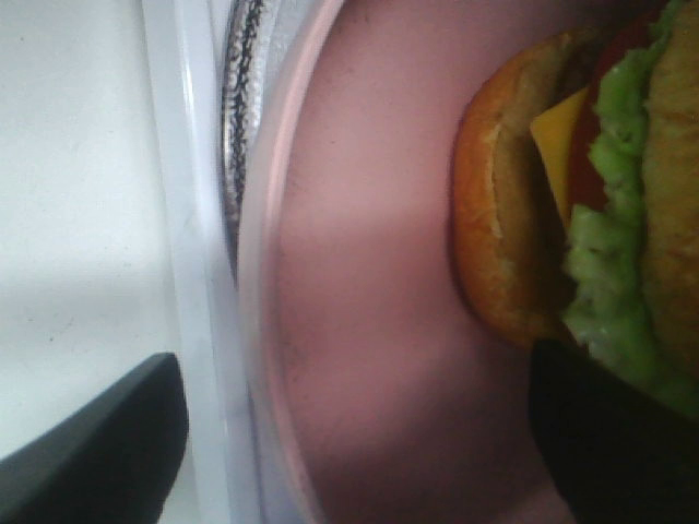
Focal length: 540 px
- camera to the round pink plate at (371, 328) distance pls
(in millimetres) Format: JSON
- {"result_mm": 146}
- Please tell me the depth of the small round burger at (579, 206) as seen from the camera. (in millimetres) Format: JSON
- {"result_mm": 123}
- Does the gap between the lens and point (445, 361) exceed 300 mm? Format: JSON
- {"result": false}
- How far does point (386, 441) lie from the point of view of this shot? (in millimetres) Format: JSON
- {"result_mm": 144}
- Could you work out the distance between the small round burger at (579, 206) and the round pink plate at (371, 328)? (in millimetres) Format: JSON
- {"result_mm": 60}
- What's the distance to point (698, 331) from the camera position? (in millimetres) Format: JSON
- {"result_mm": 110}
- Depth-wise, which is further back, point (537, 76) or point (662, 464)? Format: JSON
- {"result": "point (537, 76)"}
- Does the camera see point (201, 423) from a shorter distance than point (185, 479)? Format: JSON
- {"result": true}
